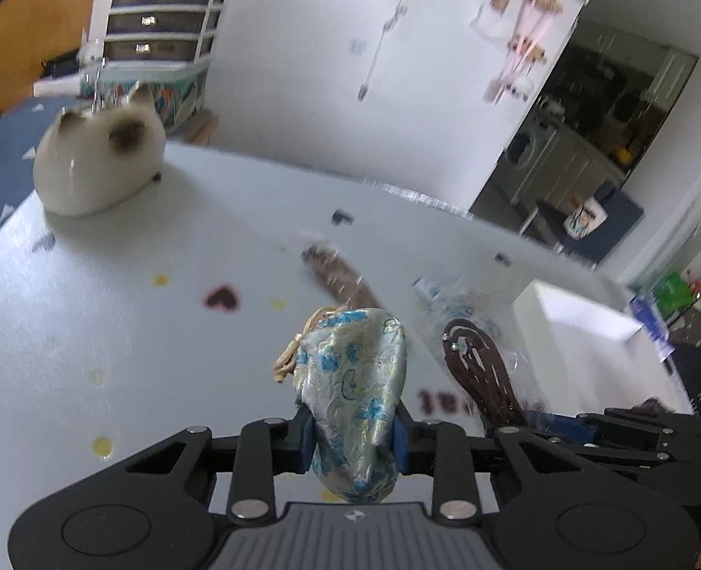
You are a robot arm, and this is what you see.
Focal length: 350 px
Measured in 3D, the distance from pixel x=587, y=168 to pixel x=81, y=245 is 2652 mm.
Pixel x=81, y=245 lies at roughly 281 mm from the camera.
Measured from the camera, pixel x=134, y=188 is 348 mm away.
